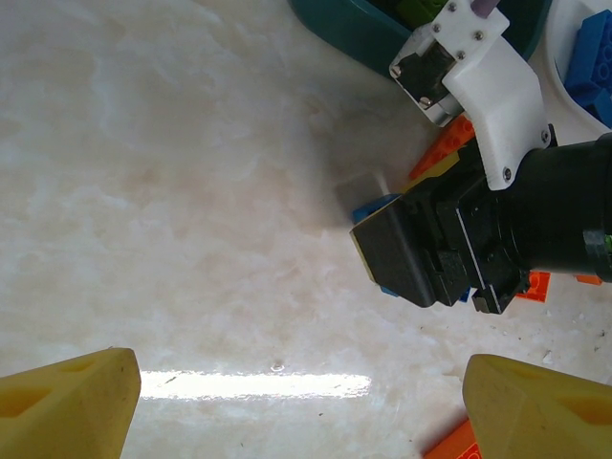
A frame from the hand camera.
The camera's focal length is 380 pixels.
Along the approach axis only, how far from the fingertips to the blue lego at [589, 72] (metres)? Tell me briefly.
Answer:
Close to 0.276 metres.
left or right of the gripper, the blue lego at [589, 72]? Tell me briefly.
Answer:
Easy: right.
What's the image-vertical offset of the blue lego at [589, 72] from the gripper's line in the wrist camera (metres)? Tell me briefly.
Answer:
Roughly 0.056 metres up.
